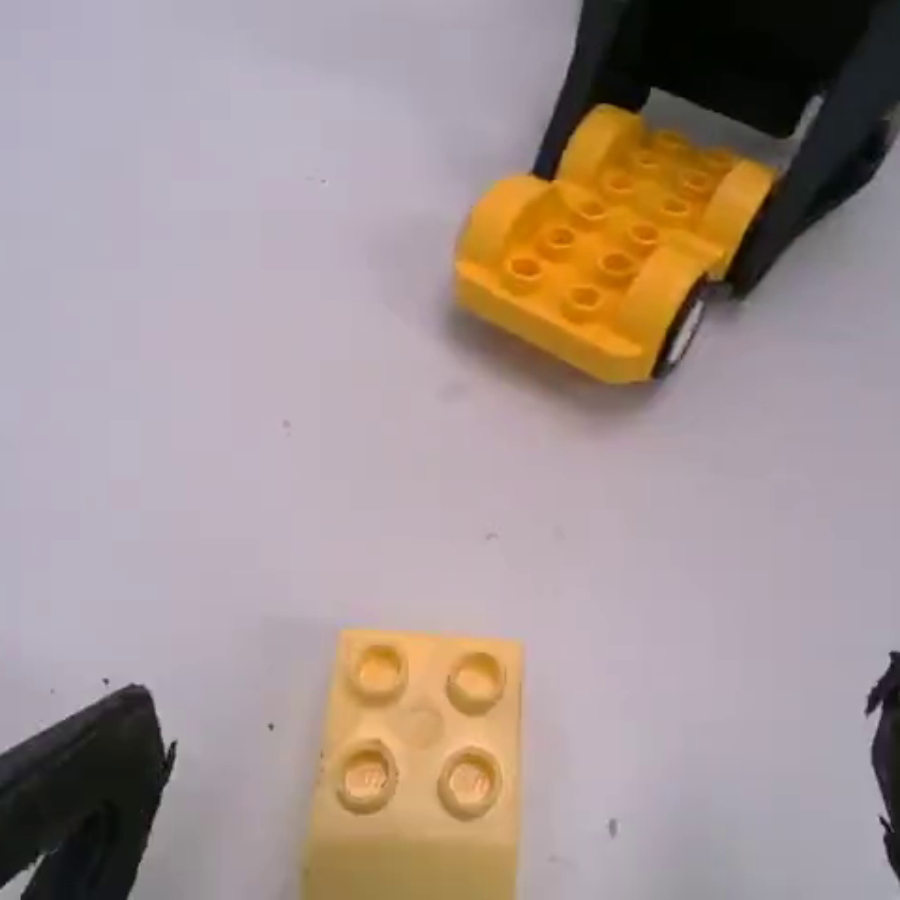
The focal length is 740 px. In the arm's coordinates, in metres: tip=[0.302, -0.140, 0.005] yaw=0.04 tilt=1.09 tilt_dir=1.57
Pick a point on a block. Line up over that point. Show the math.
Block: at (411, 869)
Where the gripper would land: (508, 770)
Gap right in the picture ≈ -0.014 m
Gap up in the picture ≈ -0.013 m
Picture right, in the arm's axes = (cos(yaw), sin(yaw)) = (cos(0.04), sin(0.04)) = (0.999, 0.040)
Picture up, in the arm's axes = (-sin(yaw), cos(yaw)) = (-0.040, 0.999)
Move = gap right × picture right + gap up × picture up = -0.014 × (0.999, 0.040) + (-0.013) × (-0.040, 0.999) = (-0.013, -0.014) m
Target = tip + move = (0.302, -0.140) + (-0.013, -0.014) = (0.289, -0.154) m
Distance to move = √((-0.013)² + (-0.014)²) = 0.019 m
Lined up already (within 0.02 m)? 0.019 < 0.02, so yes
